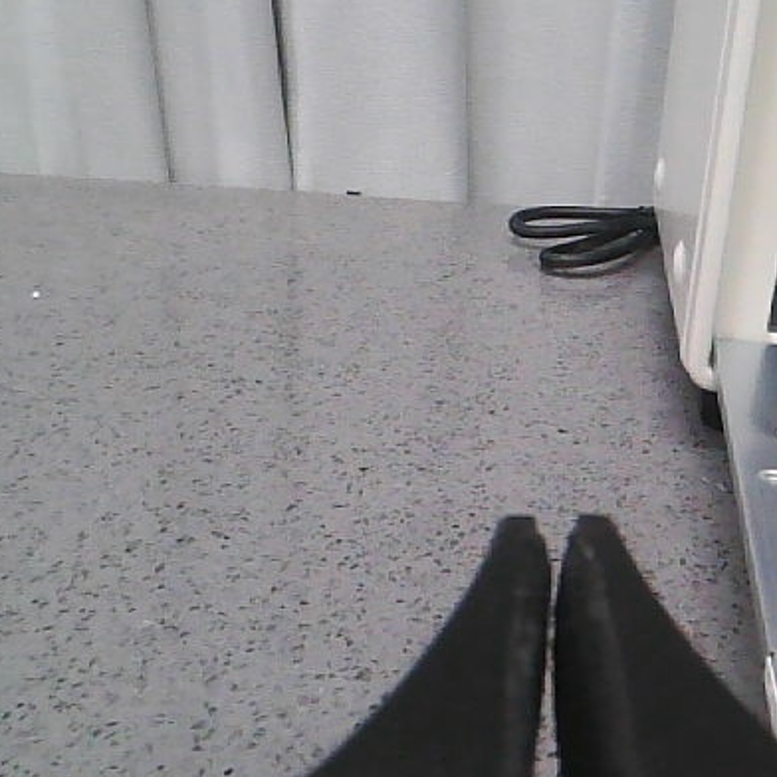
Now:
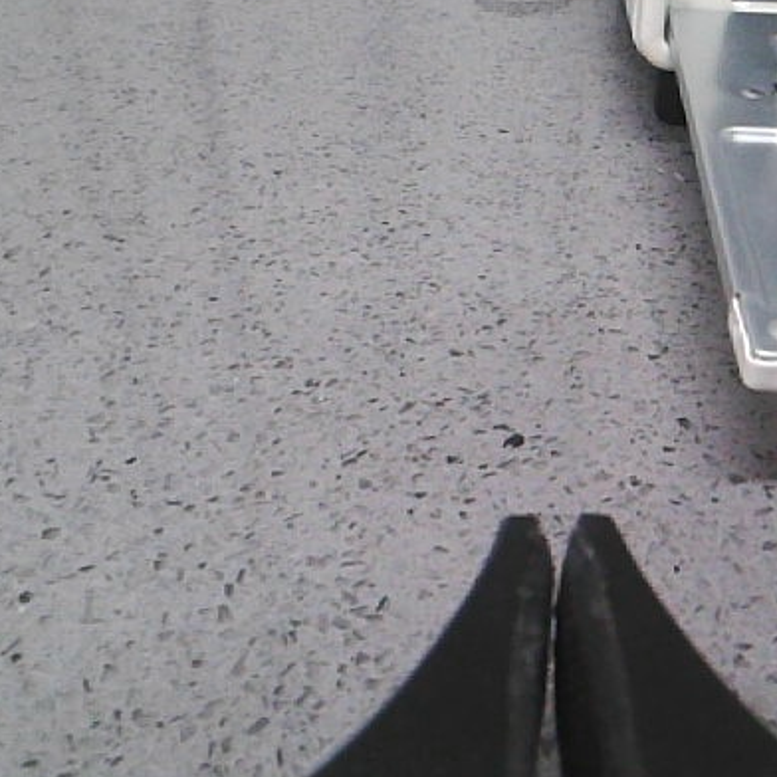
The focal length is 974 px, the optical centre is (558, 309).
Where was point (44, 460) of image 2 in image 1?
[150, 766]
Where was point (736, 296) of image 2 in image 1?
[770, 654]
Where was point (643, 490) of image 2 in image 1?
out of view
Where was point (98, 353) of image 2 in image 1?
[199, 655]
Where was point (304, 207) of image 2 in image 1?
[384, 505]
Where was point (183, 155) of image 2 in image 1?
[281, 447]
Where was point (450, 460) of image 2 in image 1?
out of view
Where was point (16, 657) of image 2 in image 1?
out of view
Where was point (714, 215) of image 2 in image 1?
[751, 561]
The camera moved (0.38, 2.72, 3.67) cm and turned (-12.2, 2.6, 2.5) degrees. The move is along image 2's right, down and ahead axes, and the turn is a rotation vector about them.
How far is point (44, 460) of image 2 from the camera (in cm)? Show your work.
In image 1: (150, 766)
Lens distortion: small
Without the rotation = (150, 766) rotated by (12.2, -2.6, -2.5) degrees = (144, 556)
Parallax in x = 144 - 44 = 100 px
Pixels from centre = 144 - 558 = -414 px
Depth = (focal length × move right - pixels from centre × move ahead) / parallax = (974 × 0.38 - (-414) × 3.67) / 100 = (370.12 - (-1519.38)) / 100 = 1889.5 / 100 = 18.9 cm
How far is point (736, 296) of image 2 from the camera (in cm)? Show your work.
In image 1: (770, 654)
Lens distortion: small
Without the rotation = (770, 654) rotated by (12.2, -2.6, -2.5) degrees = (724, 424)
Parallax in y = 424 - 296 = 128 px
Pixels from centre = 424 - 309 = 115 px
Depth = (focal length × move down - pixels from centre × move ahead) / parallax = (974 × 2.72 - 115 × 3.67) / 128 = (2649.28 - 422.05) / 128 = 2227.23 / 128 = 17.4 cm
